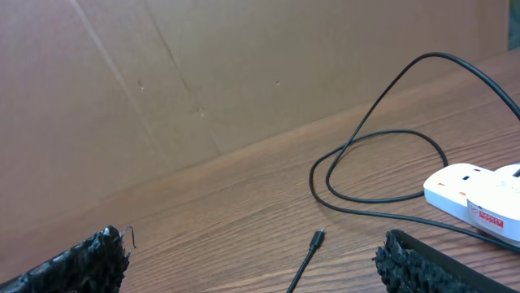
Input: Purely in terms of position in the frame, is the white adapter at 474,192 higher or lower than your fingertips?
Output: Higher.
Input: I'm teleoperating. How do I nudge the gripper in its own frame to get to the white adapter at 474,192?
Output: 0.206 m to the right, then 0.073 m down, then 0.138 m forward.
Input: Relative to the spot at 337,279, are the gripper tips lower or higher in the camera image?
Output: Higher.
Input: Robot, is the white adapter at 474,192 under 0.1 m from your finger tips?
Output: Nope.
